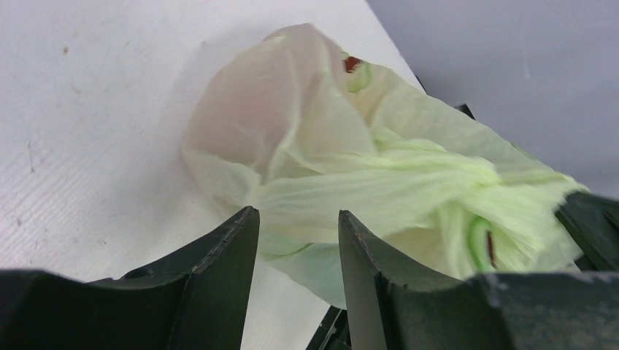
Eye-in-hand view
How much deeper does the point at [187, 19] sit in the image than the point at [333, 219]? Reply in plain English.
Depth difference is 10.0 centimeters.
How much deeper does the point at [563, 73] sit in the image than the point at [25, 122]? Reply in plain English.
Depth difference is 18.7 centimeters.
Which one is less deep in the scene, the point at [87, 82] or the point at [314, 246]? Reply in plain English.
The nearer one is the point at [314, 246].
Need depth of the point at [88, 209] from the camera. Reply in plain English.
23.7 centimeters, roughly.
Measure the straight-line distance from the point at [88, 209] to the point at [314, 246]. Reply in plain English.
17.4 centimeters
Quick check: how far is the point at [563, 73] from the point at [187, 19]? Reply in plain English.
I'd say 45.9 centimeters.
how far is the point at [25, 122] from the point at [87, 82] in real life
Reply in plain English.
Approximately 5.0 centimeters.
